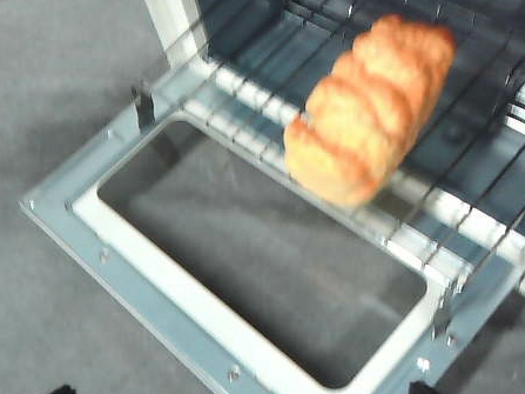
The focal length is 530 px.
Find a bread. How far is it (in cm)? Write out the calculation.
Position in the image: (369, 109)
Opposite edges: (312, 190), (428, 24)
Apparent size = sqrt((428 - 312)^2 + (190 - 24)^2) = 203 px
Physical size: about 10.2 cm
Depth = focal length * physical size / apparent size = 530 * 10.2 / 203 = 26.6 cm
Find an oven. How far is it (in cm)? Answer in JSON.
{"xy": [307, 307], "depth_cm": 35.4}
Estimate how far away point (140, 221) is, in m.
0.412
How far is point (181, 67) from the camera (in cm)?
41.6
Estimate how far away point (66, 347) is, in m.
0.374
